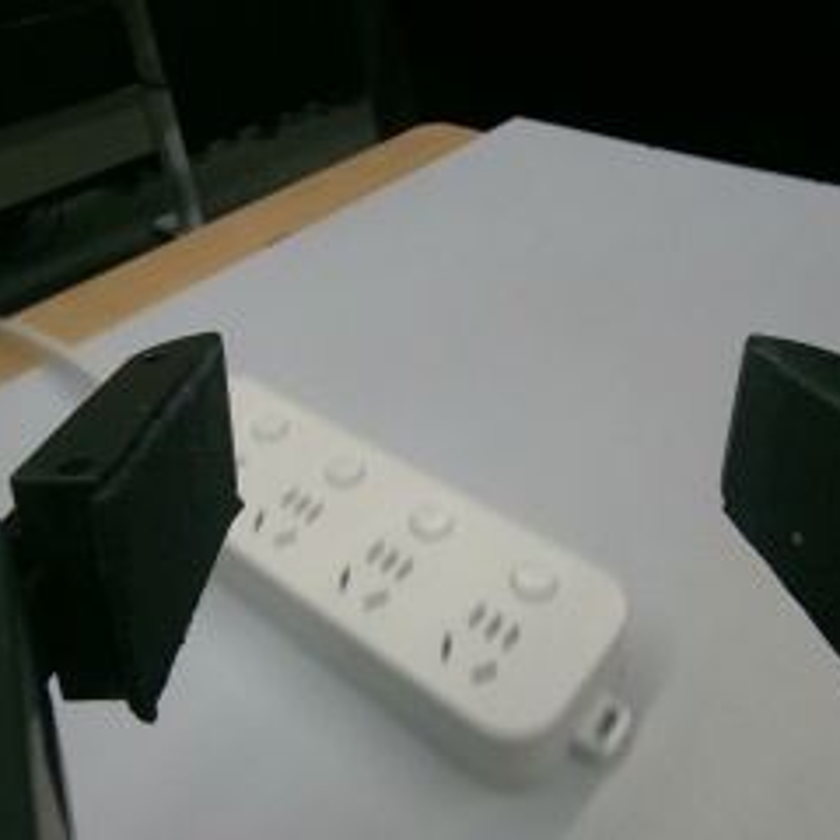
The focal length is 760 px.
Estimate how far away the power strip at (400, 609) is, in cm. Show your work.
Real size ≈ 7.2 cm
Edge pixels: (358, 684), (464, 499)
Size in pixels = sqrt((464 - 358)^2 + (684 - 499)^2) = 213 px
Depth = focal length * real size / size in pixels = 760 * 7.2 / 213 = 25.7 cm
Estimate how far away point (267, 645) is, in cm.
26.4
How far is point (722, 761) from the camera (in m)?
0.226
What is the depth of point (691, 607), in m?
0.268
